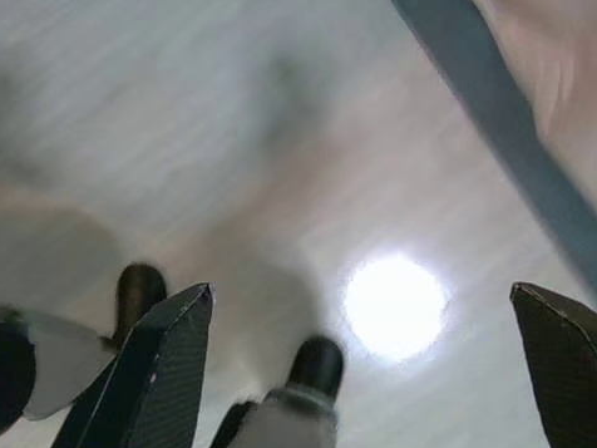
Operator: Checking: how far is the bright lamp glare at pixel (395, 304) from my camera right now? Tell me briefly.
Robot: The depth is 655mm.
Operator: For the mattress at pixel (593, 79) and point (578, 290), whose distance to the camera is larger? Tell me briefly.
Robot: Point (578, 290) is farther.
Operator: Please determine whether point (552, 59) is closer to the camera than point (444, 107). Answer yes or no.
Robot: Yes.
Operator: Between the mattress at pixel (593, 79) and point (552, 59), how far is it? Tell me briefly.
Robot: roughly 42mm
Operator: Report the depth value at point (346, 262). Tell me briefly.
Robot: 666mm from the camera.
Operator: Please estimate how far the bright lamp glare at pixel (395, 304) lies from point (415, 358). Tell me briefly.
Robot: Around 74mm, point to point.
